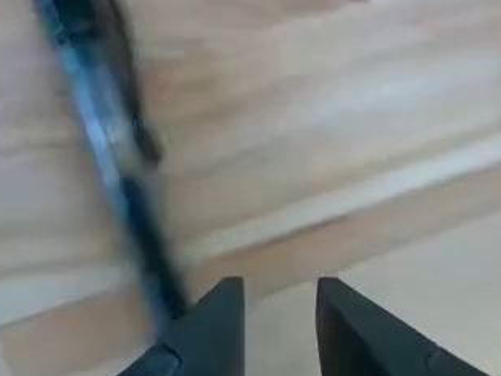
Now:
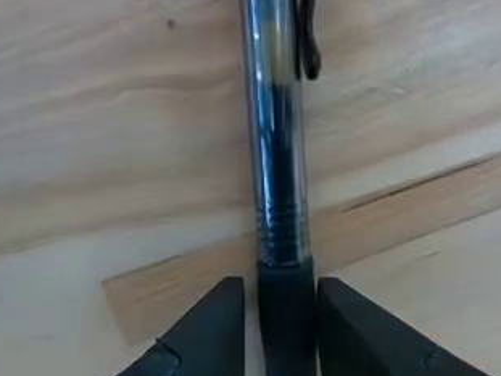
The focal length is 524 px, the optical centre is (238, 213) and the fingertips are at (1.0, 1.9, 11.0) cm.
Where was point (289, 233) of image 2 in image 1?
[166, 285]
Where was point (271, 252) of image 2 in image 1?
[153, 302]
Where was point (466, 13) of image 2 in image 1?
[327, 87]
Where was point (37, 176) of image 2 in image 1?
out of view
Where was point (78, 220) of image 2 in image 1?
out of view
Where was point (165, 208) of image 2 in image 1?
[51, 260]
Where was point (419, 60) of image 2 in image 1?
[288, 127]
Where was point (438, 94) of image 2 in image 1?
[306, 157]
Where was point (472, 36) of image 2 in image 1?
[334, 107]
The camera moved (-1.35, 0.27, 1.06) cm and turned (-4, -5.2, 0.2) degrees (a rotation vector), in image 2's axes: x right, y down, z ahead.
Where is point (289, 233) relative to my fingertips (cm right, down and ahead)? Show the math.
In image 1: (166, 285)
Lens distortion: small
With the camera's turn undone = (166, 285) rotated by (4, 5.2, -0.2) degrees = (215, 248)
Parallax in x = 215 - 289 = -74 px
Pixels from centre = 215 - 238 = -23 px
Depth = (focal length × move right - pixels from centre × move ahead) / parallax = (524 × (-1.35) - (-23) × 1.06) / (-74) = (-707.4 - (-24.38)) / (-74) = -683.02 / (-74) = 9.2 cm
Right of the camera = (x - centre x) × depth / focal length = (289 - 238) × 9.2 / 524 = 0.9 cm
Down from the camera = (y - centre y) × depth / focal length = (233 - 213) × 9.2 / 524 = 0.4 cm
From the fingertips = (right, down, depth) - fingertips = (0.9, 0.4, 9.2) - (1.0, 1.9, 11.0) = (-0.1, -1.5, -1.8) cm
If I closed now, would that point be between the fingertips? no
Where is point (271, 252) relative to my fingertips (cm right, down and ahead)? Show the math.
In image 1: (153, 302)
Lens distortion: small
With the camera's turn undone = (153, 302) rotated by (4, 5.2, -0.2) degrees = (202, 264)
Parallax in x = 202 - 271 = -69 px
Pixels from centre = 202 - 238 = -36 px
Depth = (focal length × move right - pixels from centre × move ahead) / parallax = (524 × (-1.35) - (-36) × 1.06) / (-69) = (-707.4 - (-38.16)) / (-69) = -669.24 / (-69) = 9.7 cm
Right of the camera = (x - centre x) × depth / focal length = (271 - 238) × 9.7 / 524 = 0.6 cm
Down from the camera = (y - centre y) × depth / focal length = (252 - 213) × 9.7 / 524 = 0.7 cm
From the fingertips = (right, down, depth) - fingertips = (0.6, 0.7, 9.7) - (1.0, 1.9, 11.0) = (-0.4, -1.2, -1.3) cm
If I closed now, would that point be between the fingertips? maybe
